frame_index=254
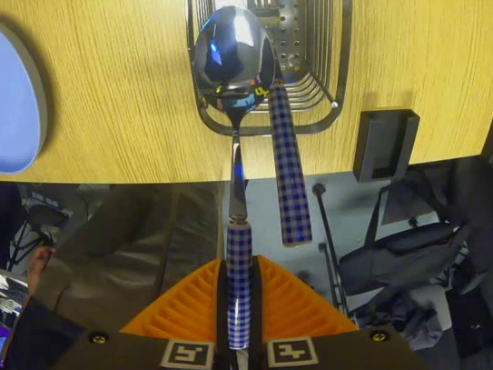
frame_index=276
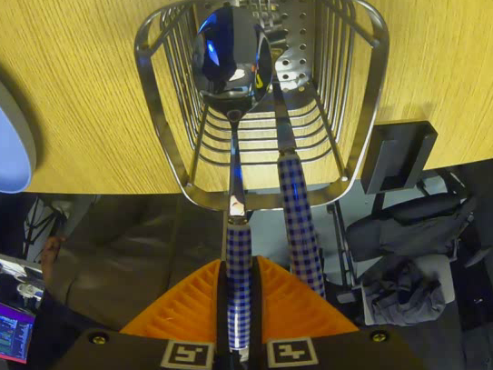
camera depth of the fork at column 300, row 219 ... 12.6cm
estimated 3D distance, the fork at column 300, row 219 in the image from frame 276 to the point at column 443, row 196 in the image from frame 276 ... 104.0cm
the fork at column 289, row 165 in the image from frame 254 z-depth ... 13.7cm
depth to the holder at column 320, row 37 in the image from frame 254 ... 20.1cm
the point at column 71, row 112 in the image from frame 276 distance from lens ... 22.1cm
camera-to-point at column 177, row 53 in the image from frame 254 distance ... 21.7cm
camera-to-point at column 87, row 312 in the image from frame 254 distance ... 30.3cm
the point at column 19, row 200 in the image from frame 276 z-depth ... 147.4cm
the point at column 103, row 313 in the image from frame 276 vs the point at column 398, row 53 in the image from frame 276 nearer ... the point at column 398, row 53 in the image from frame 276
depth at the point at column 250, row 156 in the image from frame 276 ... 26.2cm
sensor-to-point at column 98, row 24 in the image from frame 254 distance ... 19.6cm
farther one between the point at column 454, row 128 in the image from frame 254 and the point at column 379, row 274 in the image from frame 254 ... the point at column 379, row 274 in the image from frame 254
